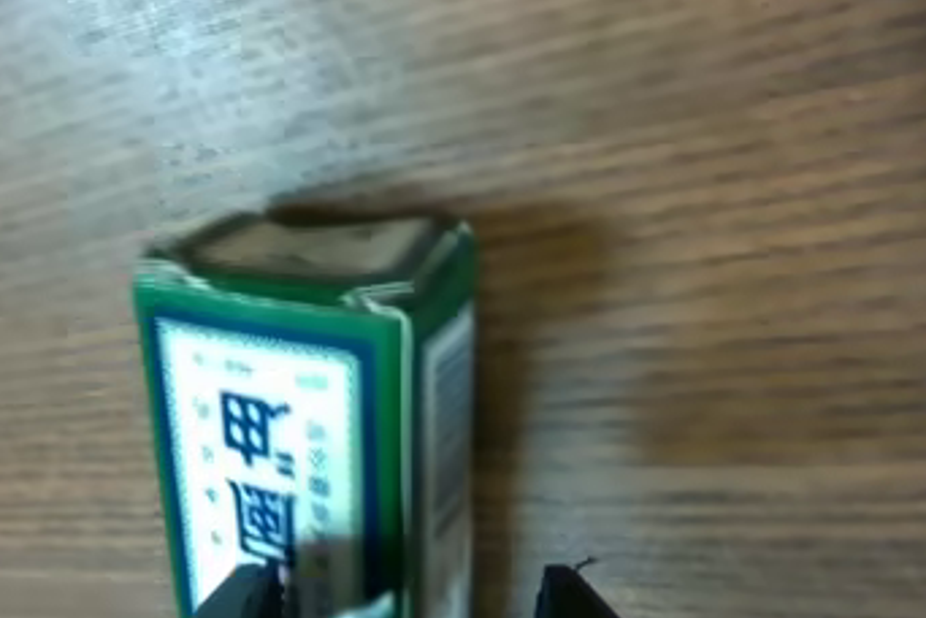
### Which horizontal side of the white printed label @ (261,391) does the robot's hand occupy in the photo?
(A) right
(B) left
A

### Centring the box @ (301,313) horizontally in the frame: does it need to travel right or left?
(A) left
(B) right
B

